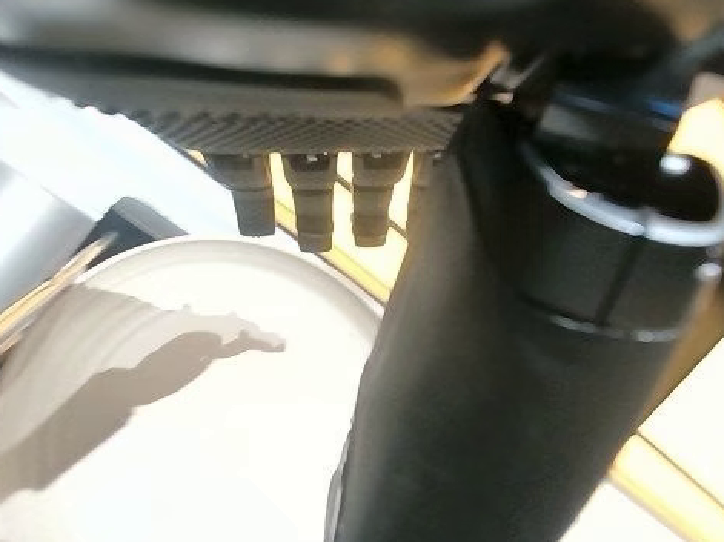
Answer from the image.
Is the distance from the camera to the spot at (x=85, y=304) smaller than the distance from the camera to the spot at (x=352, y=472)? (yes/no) No
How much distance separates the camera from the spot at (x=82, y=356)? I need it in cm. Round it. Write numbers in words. Nineteen centimetres
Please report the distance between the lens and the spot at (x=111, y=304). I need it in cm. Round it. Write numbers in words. Twenty centimetres
